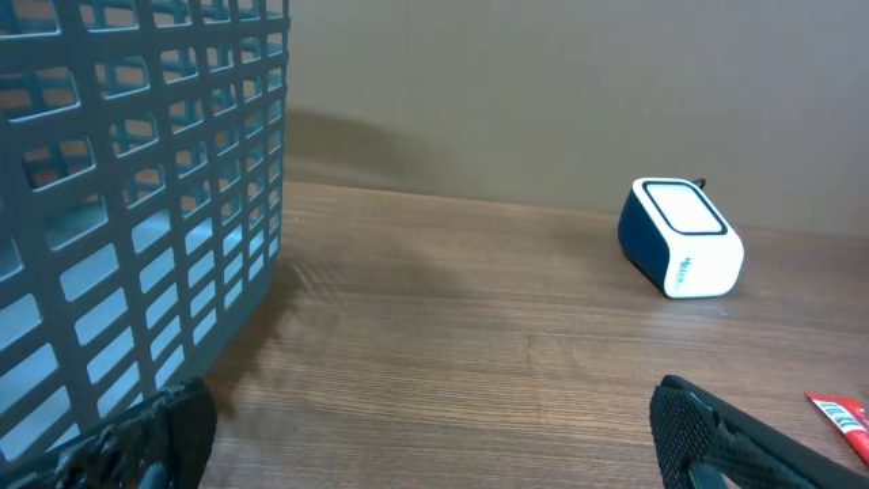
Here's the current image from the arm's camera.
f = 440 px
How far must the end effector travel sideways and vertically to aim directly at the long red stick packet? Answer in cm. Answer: right 31.7 centimeters / down 19.1 centimeters
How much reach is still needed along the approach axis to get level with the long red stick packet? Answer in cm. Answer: ~17.9 centimeters
